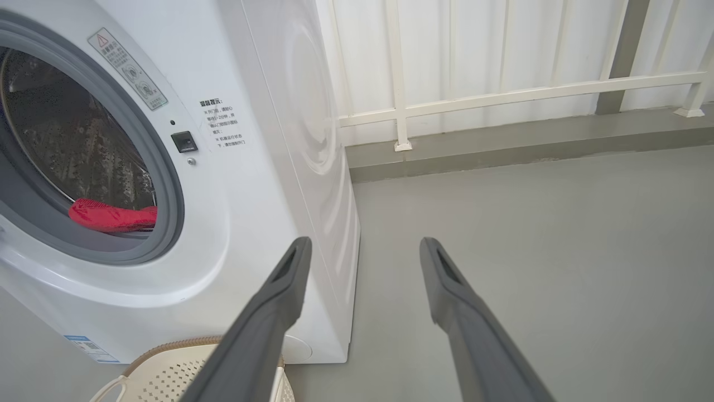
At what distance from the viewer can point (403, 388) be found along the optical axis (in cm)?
46.4

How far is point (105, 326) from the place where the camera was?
492 millimetres

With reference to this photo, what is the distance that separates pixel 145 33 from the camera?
226 mm

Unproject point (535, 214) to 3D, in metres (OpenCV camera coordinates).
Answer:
(0.503, 0.040, 0.754)

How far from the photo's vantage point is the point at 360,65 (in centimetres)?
101.1

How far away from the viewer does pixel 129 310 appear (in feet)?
1.48

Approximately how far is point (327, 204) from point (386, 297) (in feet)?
0.95

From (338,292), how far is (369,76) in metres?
0.84

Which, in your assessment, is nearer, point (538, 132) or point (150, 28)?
point (150, 28)

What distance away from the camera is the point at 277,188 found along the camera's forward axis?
0.30 m

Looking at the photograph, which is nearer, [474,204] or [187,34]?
[187,34]

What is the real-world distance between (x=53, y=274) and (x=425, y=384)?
2.172 ft

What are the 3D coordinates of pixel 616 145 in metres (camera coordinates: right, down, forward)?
(0.899, -0.188, 0.910)

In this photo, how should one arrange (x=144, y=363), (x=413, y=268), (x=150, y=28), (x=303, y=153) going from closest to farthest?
(x=150, y=28)
(x=303, y=153)
(x=144, y=363)
(x=413, y=268)

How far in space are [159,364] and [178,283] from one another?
17.5cm

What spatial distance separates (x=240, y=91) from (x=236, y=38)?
4.5 cm

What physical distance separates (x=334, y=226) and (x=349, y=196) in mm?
197

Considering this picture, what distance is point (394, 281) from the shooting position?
2.166 feet

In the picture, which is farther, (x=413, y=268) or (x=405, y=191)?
(x=405, y=191)

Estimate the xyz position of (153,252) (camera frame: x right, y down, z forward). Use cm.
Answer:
(-30.0, 7.8, 39.7)

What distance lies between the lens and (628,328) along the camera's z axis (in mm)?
465

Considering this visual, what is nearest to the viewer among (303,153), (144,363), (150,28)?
(150,28)

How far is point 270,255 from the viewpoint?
356 mm
